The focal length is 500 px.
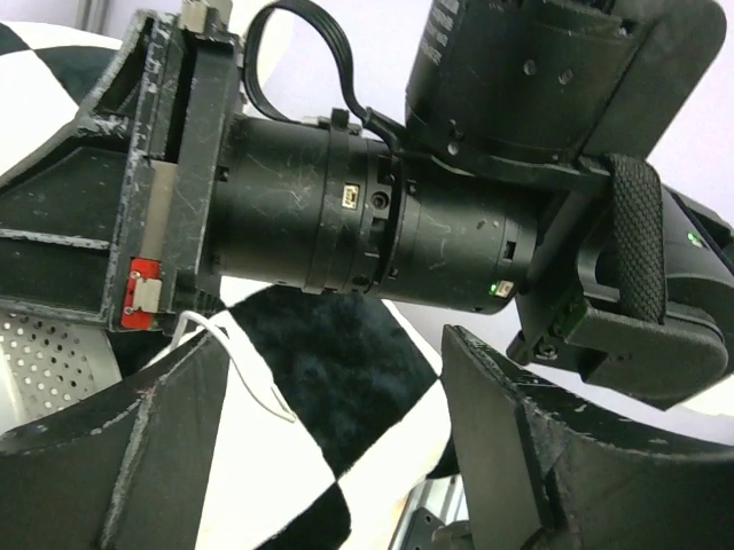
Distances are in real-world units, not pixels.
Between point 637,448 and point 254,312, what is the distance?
0.33 meters

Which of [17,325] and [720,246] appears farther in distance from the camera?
[720,246]

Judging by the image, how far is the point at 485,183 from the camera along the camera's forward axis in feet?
0.53

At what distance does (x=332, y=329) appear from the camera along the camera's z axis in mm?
401

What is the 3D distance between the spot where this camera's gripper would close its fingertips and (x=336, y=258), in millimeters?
27

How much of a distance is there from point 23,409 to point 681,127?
0.50m

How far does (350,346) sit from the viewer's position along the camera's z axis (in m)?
0.41

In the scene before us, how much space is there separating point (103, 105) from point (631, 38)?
0.494 feet

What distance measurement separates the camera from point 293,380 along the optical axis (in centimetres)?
36.3

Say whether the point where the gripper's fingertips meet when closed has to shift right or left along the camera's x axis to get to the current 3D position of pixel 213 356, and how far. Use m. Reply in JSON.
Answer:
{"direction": "left", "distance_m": 0.031}

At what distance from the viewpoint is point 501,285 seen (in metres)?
0.17

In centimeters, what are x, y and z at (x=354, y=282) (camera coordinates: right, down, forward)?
(-0.4, 0.3, 16.7)

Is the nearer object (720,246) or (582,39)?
(582,39)

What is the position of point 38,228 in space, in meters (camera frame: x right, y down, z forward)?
(-0.104, -0.015, 0.149)

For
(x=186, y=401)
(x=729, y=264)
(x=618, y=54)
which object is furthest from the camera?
(x=729, y=264)

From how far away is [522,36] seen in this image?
0.12 metres

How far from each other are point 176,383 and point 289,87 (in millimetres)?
597

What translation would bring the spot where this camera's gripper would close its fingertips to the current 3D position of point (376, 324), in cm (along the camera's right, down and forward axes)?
(1.7, 2.5, 29.0)

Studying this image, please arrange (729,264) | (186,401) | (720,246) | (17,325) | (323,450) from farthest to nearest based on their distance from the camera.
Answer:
(323,450), (720,246), (729,264), (17,325), (186,401)

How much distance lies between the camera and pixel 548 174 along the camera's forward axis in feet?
0.47

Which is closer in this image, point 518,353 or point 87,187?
point 87,187

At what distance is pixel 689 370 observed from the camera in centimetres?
16.3

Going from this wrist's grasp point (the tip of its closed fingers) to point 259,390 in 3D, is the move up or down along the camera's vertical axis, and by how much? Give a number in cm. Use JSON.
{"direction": "down", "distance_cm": 6.2}

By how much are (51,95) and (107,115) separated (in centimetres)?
31.7

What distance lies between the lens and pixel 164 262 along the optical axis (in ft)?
0.44

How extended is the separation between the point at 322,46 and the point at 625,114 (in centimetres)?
52.3

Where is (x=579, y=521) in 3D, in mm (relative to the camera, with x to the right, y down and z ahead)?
(29, 34, 69)
